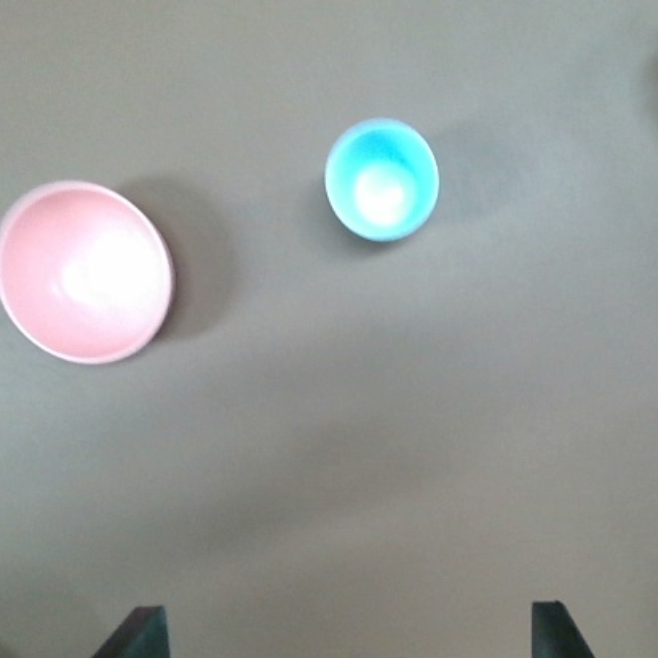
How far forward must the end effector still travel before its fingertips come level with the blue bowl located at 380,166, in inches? approximately 13.6 in
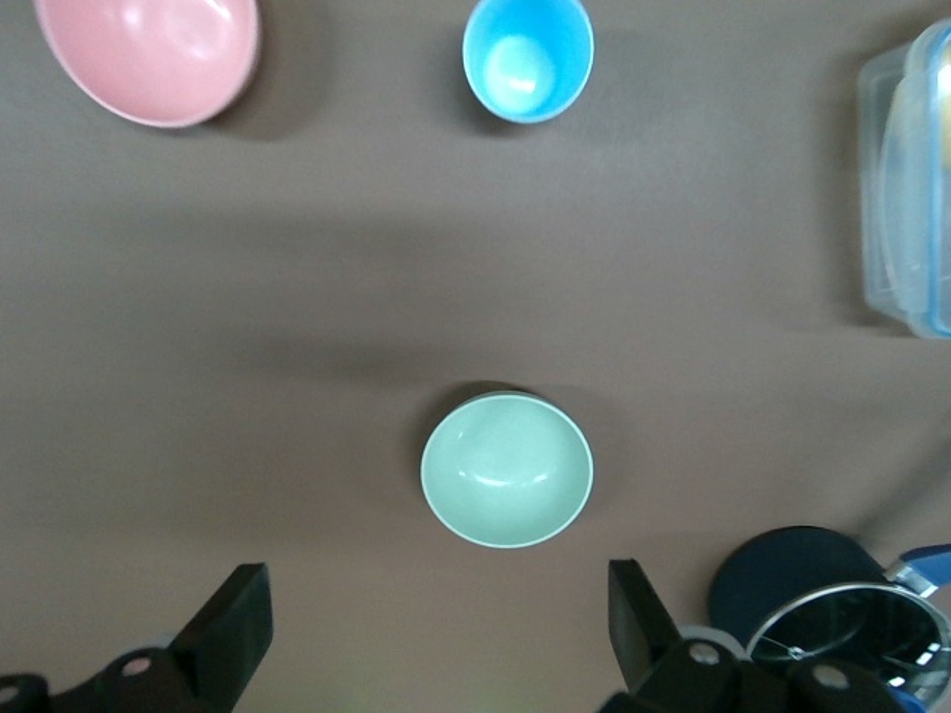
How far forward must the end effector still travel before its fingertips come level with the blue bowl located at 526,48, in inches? approximately 10.4 in
